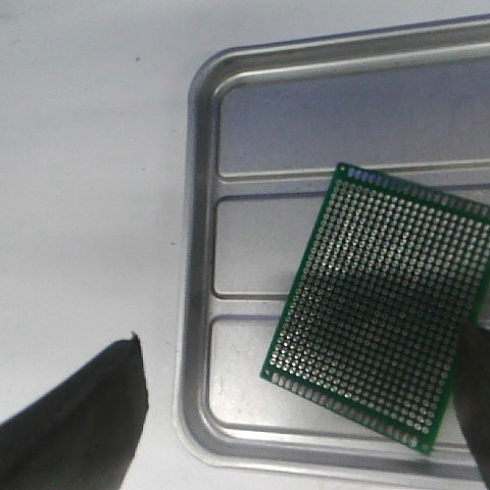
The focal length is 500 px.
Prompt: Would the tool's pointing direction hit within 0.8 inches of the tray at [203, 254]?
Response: No.

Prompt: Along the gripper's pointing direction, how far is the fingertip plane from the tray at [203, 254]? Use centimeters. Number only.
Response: 7.6

